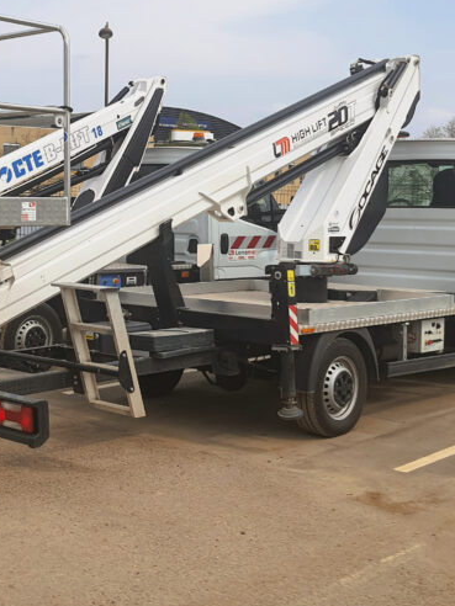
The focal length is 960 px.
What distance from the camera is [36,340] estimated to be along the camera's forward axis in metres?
9.67

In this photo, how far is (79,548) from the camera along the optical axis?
500 centimetres

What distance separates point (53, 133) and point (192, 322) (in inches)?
164

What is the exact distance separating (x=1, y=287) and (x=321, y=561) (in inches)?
104

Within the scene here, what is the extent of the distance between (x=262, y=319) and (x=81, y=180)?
590 cm

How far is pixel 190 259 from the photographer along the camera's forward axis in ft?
37.7

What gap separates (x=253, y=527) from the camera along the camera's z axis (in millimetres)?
5411

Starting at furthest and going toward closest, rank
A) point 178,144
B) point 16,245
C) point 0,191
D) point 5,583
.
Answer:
point 178,144 > point 0,191 > point 16,245 > point 5,583

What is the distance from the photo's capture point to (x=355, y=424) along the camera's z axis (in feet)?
25.5

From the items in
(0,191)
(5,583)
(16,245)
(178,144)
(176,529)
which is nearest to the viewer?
(5,583)

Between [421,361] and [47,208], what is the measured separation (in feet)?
12.3

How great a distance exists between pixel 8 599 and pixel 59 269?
8.66ft

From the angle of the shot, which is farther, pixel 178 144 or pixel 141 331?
pixel 178 144

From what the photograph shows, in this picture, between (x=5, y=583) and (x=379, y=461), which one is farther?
(x=379, y=461)

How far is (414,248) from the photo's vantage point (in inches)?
383

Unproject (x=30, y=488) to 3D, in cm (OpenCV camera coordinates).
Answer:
(-124, 116, 603)

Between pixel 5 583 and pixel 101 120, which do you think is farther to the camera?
pixel 101 120

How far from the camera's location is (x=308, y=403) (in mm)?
7214

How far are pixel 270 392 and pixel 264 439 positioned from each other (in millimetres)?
2057

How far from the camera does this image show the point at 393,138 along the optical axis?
9.14 meters

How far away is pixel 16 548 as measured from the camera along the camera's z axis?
4966mm

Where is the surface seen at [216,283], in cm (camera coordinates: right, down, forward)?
(-12, -20, 980)

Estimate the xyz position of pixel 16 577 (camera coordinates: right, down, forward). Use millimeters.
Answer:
(-1005, 1299, 4603)
